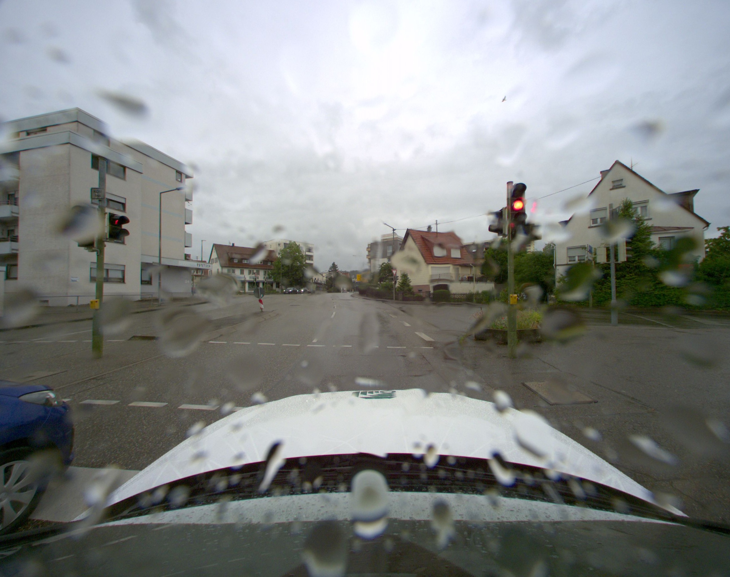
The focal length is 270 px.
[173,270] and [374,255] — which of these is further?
[374,255]

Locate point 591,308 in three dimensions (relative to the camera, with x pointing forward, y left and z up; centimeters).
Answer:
(1875, -1519, -147)

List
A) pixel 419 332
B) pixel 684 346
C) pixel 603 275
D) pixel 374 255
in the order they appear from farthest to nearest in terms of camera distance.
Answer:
pixel 374 255 → pixel 603 275 → pixel 419 332 → pixel 684 346

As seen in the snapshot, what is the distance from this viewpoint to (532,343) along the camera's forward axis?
6.54 metres

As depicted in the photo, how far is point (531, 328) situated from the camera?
6695 mm

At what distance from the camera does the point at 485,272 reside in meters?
40.2

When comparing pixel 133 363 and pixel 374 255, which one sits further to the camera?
pixel 374 255

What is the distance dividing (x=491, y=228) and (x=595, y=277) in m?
19.6

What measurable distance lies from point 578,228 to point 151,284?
40.0 m

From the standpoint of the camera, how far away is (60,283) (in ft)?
65.7

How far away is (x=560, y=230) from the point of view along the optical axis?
2321 centimetres

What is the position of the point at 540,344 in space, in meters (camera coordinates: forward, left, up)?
(6.41, -4.01, -1.35)

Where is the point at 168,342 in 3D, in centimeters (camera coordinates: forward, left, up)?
(734, 542, -147)

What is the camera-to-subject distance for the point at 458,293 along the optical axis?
30400 millimetres

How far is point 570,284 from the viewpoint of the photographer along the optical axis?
21001 mm

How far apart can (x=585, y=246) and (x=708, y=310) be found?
316 inches

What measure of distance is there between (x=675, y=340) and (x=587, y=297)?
15.9 metres

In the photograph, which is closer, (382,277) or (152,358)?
(152,358)

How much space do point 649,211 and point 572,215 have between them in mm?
4468

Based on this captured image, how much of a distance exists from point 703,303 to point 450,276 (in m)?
20.4

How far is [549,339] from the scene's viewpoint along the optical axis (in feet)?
22.6

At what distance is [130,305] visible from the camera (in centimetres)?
2110

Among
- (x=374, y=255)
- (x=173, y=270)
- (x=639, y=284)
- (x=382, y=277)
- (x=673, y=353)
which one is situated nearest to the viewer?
(x=673, y=353)
